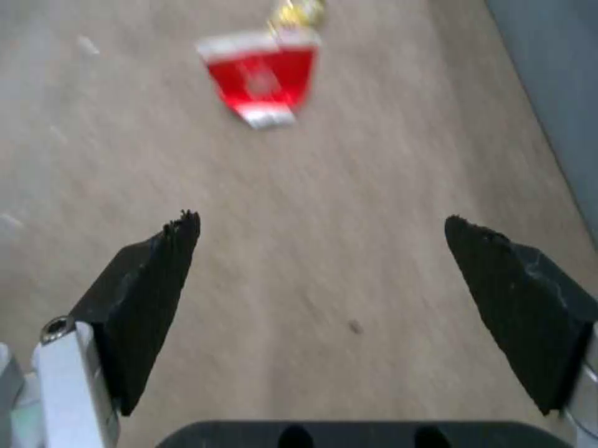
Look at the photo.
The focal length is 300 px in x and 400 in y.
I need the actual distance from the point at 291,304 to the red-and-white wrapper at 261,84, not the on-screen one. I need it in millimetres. 259 millimetres
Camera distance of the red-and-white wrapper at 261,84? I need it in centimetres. 45.7 centimetres
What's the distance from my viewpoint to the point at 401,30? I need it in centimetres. 60.4 centimetres
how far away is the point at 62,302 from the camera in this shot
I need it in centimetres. 34.0 centimetres
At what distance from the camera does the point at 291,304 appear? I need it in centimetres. 34.5 centimetres
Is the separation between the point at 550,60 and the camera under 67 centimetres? yep
